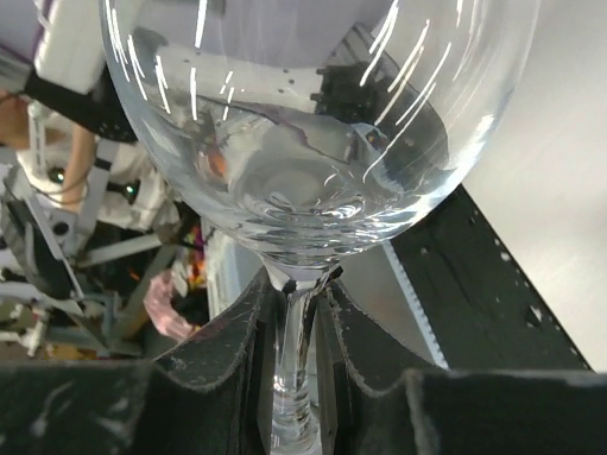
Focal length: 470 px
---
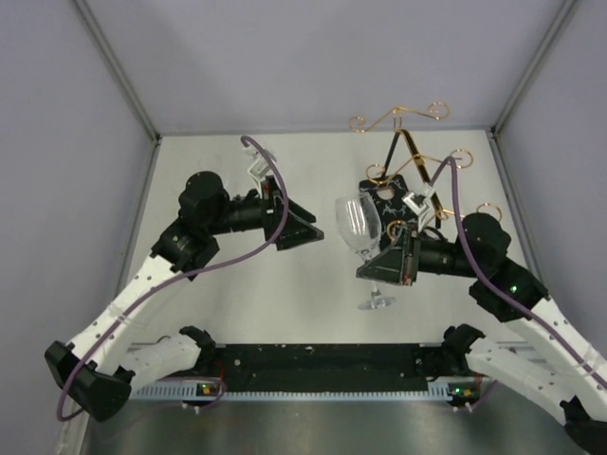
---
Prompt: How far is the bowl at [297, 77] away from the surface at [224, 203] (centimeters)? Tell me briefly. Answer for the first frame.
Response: Estimated: 3.4 centimetres.

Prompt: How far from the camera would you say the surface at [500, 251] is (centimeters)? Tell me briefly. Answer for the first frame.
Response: Around 45.8 centimetres.

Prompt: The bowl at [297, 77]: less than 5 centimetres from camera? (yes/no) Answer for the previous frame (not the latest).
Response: no

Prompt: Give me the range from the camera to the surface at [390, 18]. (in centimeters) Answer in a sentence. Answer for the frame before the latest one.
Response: I'd estimate 10.3 centimetres.

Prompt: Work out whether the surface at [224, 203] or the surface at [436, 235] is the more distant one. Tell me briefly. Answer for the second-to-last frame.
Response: the surface at [436, 235]

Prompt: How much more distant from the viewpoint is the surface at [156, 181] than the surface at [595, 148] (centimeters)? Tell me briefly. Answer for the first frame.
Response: 103.7 centimetres farther.

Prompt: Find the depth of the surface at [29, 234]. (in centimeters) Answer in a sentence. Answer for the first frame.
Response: The depth is 62.4 centimetres.

